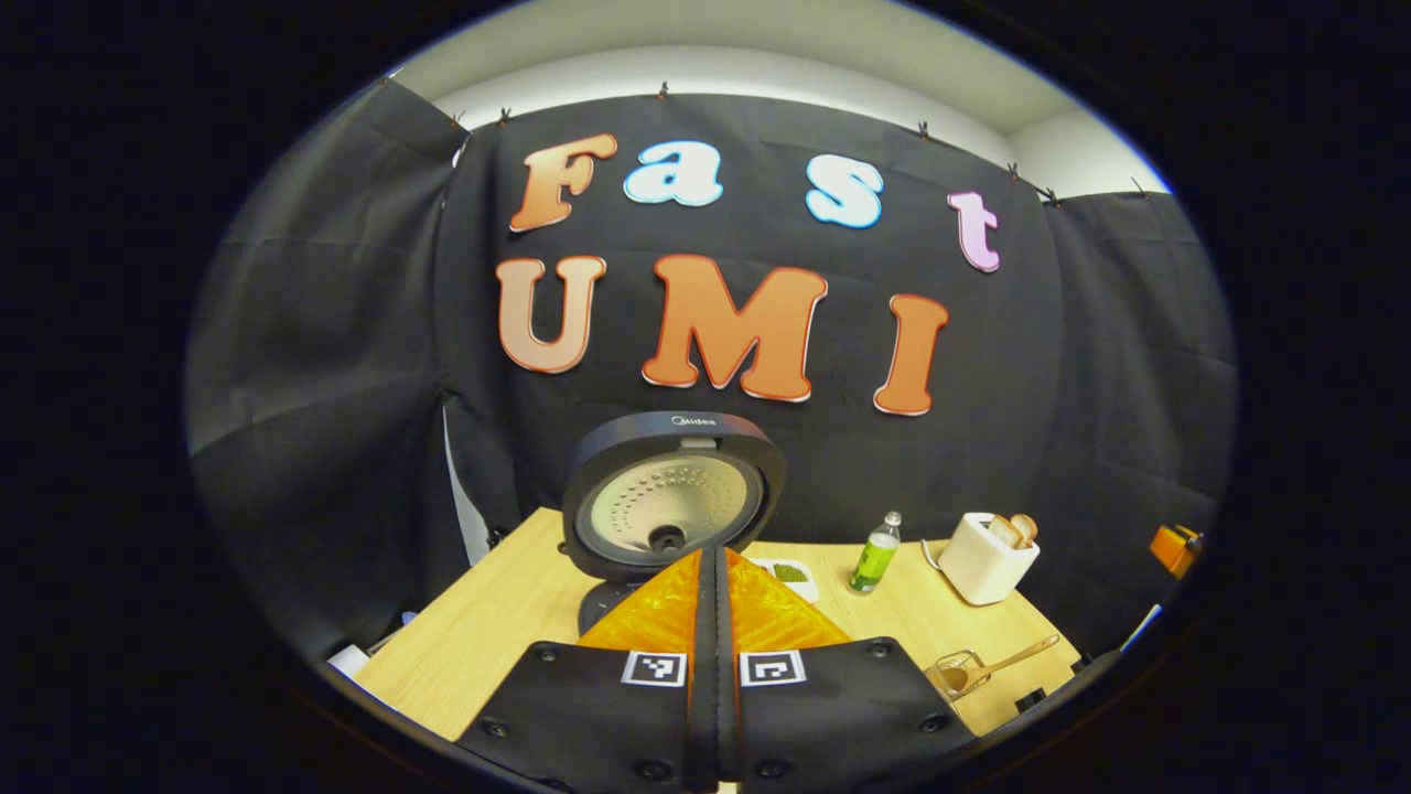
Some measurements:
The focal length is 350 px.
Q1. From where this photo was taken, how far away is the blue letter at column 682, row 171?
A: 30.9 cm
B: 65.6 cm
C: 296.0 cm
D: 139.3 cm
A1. B

